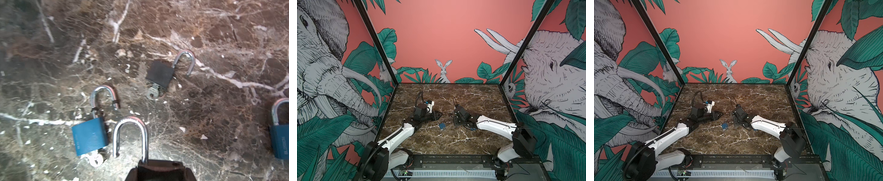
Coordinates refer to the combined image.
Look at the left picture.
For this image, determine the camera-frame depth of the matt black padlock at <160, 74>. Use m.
Approx. 0.171 m.
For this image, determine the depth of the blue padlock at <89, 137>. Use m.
Approx. 0.179 m.
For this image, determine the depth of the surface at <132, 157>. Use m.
Approx. 0.175 m.
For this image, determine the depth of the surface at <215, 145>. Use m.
Approx. 0.150 m.
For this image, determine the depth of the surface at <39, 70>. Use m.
Approx. 0.239 m.
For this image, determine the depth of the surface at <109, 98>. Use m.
Approx. 0.198 m.
